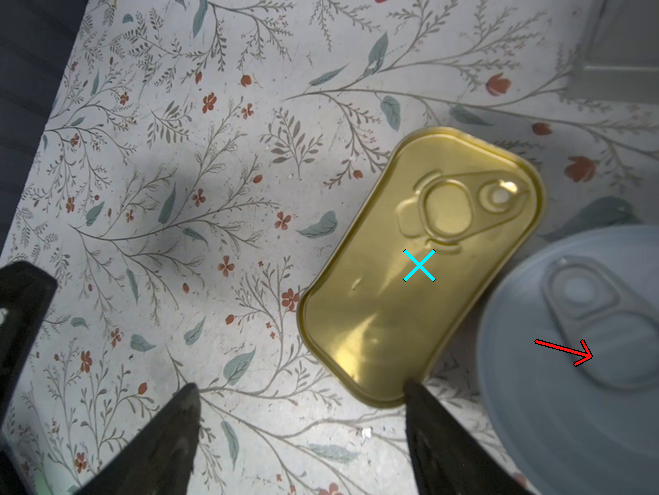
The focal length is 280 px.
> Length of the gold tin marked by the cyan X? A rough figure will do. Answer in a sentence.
The true length of the gold tin marked by the cyan X, not its pixel size, is 0.10 metres.
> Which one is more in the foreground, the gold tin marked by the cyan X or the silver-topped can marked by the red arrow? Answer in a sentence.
Looking at the gold tin marked by the cyan X and the silver-topped can marked by the red arrow, the camera sits closer to the silver-topped can.
